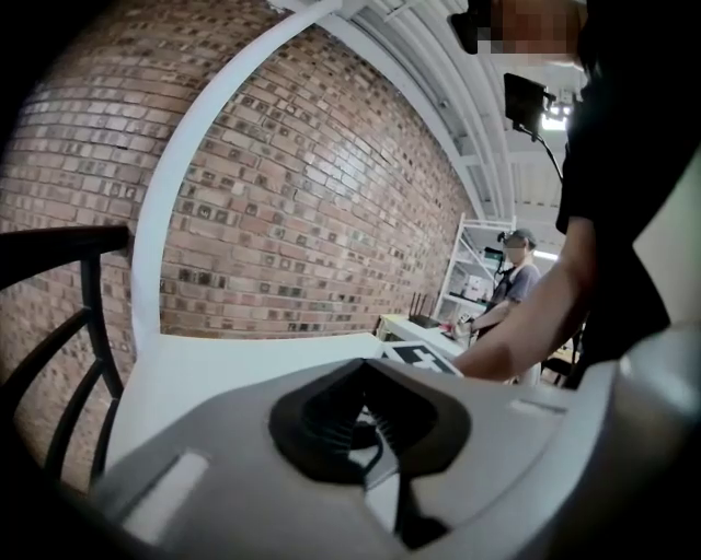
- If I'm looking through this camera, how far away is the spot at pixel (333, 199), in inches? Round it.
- ~29in
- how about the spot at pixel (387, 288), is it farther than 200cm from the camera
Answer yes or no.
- no
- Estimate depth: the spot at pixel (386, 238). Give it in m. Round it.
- ~1.01m
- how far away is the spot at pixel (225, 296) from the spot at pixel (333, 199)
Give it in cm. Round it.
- ~63cm
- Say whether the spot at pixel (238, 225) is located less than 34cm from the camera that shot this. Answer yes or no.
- no
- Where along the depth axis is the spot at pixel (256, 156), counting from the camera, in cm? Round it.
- ~49cm
